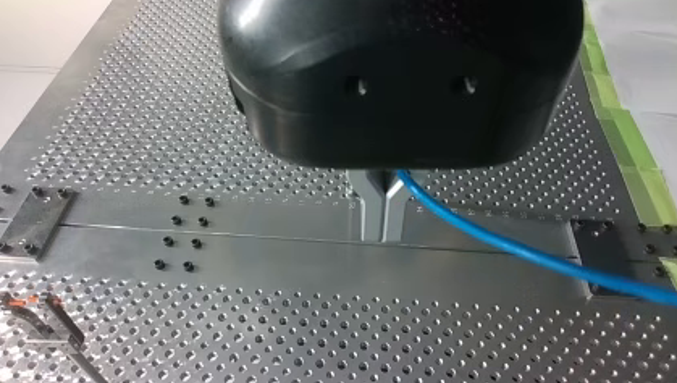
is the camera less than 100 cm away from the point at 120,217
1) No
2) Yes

2

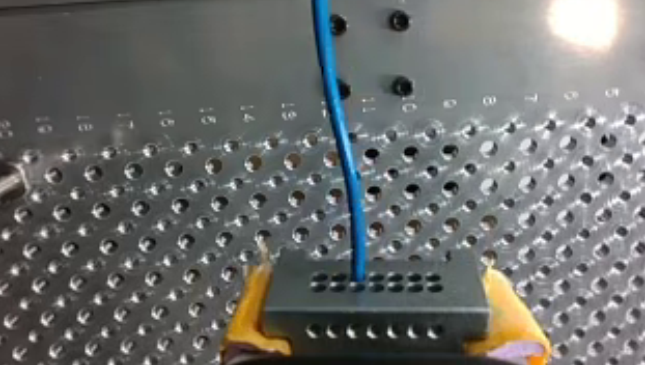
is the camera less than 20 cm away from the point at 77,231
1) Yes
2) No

2

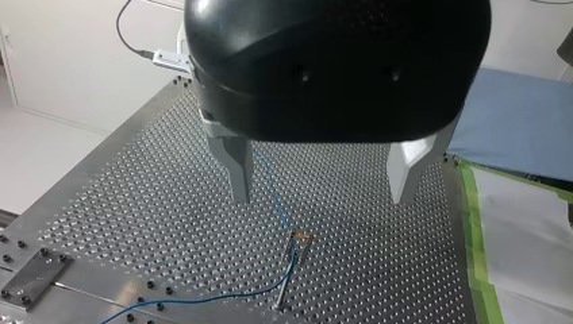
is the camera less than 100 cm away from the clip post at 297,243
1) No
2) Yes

2

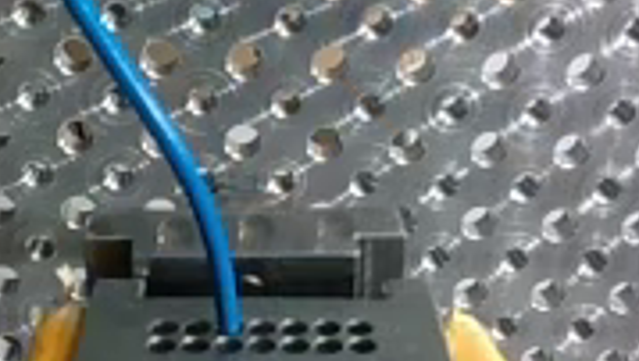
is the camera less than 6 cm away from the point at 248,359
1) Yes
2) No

2

